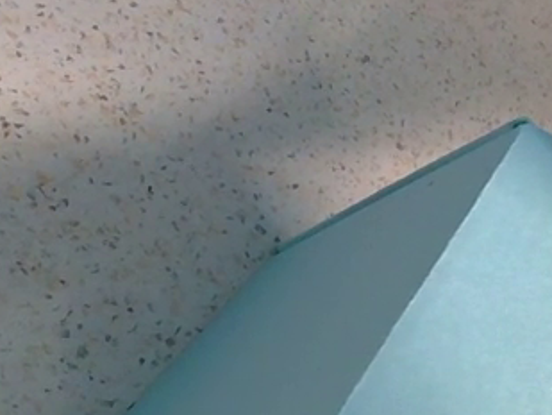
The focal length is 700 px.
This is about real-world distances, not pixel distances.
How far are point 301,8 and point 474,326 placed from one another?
0.729 feet

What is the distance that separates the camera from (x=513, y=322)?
12.7cm

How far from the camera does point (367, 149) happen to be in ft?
1.006

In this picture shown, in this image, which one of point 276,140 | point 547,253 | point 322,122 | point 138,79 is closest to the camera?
point 547,253

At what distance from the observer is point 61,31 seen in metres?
0.228

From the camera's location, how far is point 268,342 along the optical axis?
160mm

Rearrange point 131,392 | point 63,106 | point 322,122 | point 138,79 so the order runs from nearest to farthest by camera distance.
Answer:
point 131,392 → point 63,106 → point 138,79 → point 322,122

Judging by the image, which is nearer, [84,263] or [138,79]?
[84,263]

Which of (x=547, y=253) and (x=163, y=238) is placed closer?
(x=547, y=253)

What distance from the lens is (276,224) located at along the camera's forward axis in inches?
10.08

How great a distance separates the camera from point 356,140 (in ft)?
1.000

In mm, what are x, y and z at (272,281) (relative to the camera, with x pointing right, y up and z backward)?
(-1, -23, -211)

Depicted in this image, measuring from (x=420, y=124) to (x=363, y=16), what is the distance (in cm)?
5.8

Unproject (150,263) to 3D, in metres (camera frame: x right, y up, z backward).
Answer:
(-0.039, -0.018, -0.216)

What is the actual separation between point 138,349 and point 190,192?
6.0 cm

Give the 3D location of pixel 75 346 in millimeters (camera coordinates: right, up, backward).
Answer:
(-56, -39, -190)

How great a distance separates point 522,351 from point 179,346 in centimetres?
11.5

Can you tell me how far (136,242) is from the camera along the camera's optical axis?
0.707 feet

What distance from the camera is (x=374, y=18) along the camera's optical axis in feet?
1.148

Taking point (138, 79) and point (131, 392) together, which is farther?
point (138, 79)

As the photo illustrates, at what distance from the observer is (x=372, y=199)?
21.5cm

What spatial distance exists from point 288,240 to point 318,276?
7.6 centimetres

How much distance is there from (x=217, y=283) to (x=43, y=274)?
0.060 meters
